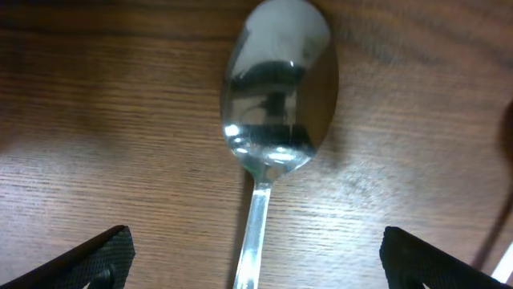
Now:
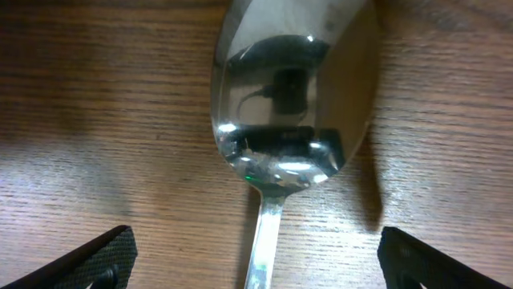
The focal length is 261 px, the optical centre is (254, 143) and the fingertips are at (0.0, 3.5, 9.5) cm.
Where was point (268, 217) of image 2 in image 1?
[259, 199]
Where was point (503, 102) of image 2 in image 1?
[431, 113]
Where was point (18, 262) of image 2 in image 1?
[41, 245]
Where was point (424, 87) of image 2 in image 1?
[374, 101]
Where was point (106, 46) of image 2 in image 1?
[142, 64]
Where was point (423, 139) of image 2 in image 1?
[376, 139]
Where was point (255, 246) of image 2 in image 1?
[247, 229]
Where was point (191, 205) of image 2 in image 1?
[197, 191]
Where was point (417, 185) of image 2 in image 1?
[374, 177]
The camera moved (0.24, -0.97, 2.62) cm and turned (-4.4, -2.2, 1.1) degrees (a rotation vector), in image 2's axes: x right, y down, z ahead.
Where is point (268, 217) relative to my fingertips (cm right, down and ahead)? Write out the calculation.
In image 1: (259, 199)
Lens distortion: small
Without the rotation = (259, 199) rotated by (4.4, 2.2, -1.1) degrees = (270, 178)
Shift in y = 178 - 217 = -39 px
Pixels from centre = 178 - 143 = 35 px
Depth = (focal length × move down - pixels from centre × move ahead) / shift = (261 × (-0.97) - 35 × 2.62) / (-39) = (-253.17 - 91.7) / (-39) = -344.87 / (-39) = 8.8 cm
Right of the camera = (x - centre x) × depth / focal length = (268 - 254) × 8.8 / 261 = 0.5 cm
Down from the camera = (y - centre y) × depth / focal length = (217 - 143) × 8.8 / 261 = 2.5 cm
Offset = (right, down, depth) - fingertips = (0.5, 2.5, 8.8) - (0.0, 3.5, 9.5) = (0.5, -1.0, -0.7) cm
Would the fingertips close on that exact spot? maybe
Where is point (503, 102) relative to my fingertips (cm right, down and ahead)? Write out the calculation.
In image 1: (431, 113)
Lens distortion: small
Without the rotation = (431, 113) rotated by (4.4, 2.2, -1.1) degrees = (448, 88)
Shift in x = 448 - 503 = -55 px
Pixels from centre = 448 - 254 = 194 px
Depth = (focal length × move right - pixels from centre × move ahead) / shift = (261 × 0.24 - 194 × 2.62) / (-55) = (62.64 - 508.28) / (-55) = -445.64 / (-55) = 8.1 cm
Right of the camera = (x - centre x) × depth / focal length = (503 - 254) × 8.1 / 261 = 7.7 cm
Down from the camera = (y - centre y) × depth / focal length = (102 - 143) × 8.1 / 261 = -1.3 cm
Offset = (right, down, depth) - fingertips = (7.7, -1.3, 8.1) - (0.0, 3.5, 9.5) = (7.7, -4.8, -1.4) cm
Would the fingertips close on that exact spot? no
